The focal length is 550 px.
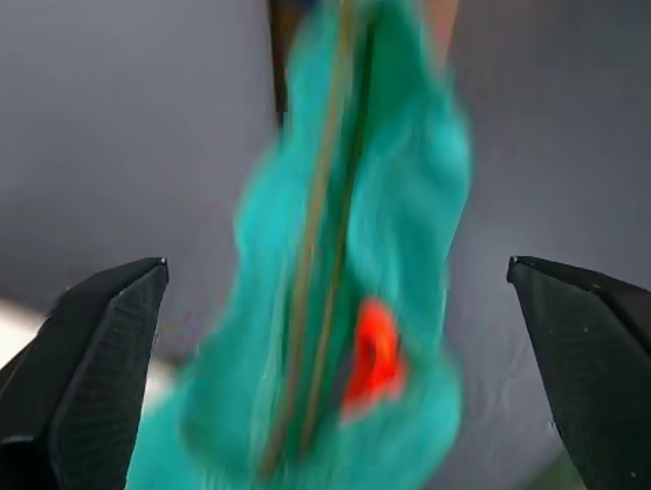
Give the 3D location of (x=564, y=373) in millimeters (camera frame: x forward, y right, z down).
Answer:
(91, 38, 21)

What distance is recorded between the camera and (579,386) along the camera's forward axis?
87 millimetres

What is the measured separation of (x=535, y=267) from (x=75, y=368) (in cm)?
8.0

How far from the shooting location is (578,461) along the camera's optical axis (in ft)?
0.281

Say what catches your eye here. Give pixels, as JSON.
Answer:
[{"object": "shorts", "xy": [398, 209]}]

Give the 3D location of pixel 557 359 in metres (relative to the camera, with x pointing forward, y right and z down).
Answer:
(0.094, 0.038, 0.019)

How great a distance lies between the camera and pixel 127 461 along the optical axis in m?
0.083

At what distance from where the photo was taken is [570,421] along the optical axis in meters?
0.088

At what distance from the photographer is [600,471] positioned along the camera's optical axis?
0.262 ft

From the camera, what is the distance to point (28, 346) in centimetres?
7.1

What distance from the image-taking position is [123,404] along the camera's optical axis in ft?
0.267

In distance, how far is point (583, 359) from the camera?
86 millimetres

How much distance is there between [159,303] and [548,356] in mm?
71
